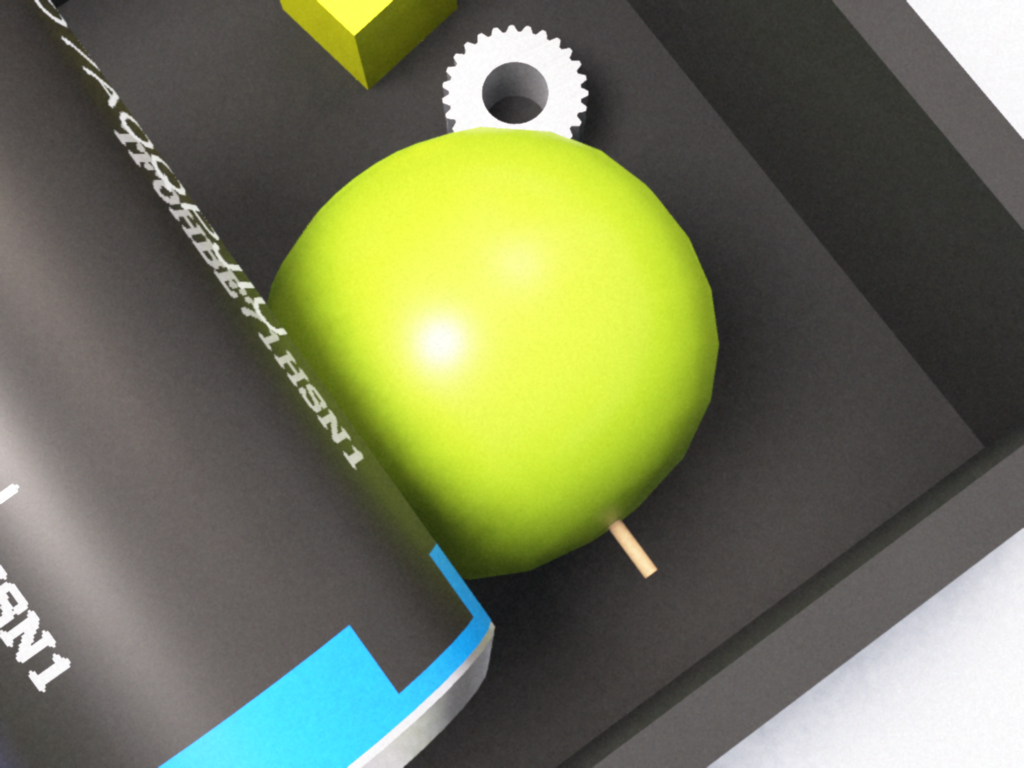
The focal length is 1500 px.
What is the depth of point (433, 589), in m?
0.19
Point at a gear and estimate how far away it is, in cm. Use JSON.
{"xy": [516, 76], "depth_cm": 29.3}
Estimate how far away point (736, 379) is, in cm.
28.9
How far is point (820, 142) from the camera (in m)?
0.27
